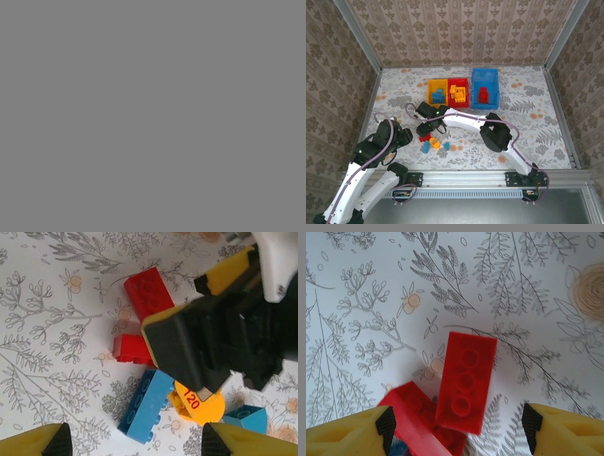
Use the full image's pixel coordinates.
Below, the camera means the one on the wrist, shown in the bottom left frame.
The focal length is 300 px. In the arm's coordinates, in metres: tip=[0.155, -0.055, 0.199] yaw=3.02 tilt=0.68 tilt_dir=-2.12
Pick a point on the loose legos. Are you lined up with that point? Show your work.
Loose legos: at (146, 406)
Spot straight below the gripper: (69, 397)
Offset right in the image ≈ 0.063 m
Offset up in the image ≈ -0.007 m
Image right, in the arm's axes = (cos(yaw), sin(yaw)) = (cos(3.02), sin(3.02)) = (-0.993, 0.121)
Image up, in the arm's axes = (-sin(yaw), cos(yaw)) = (-0.121, -0.993)
Move = offset right × image right + offset up × image up = 0.063 × (-0.993, 0.121) + (-0.007) × (-0.121, -0.993) = (-0.062, 0.015) m
Target = tip + move = (0.155, -0.055) + (-0.062, 0.015) = (0.093, -0.040) m
Distance to move = √((-0.062)² + 0.015²) = 0.064 m
Lined up (within 0.02 m)? 0.064 ≥ 0.02, so no
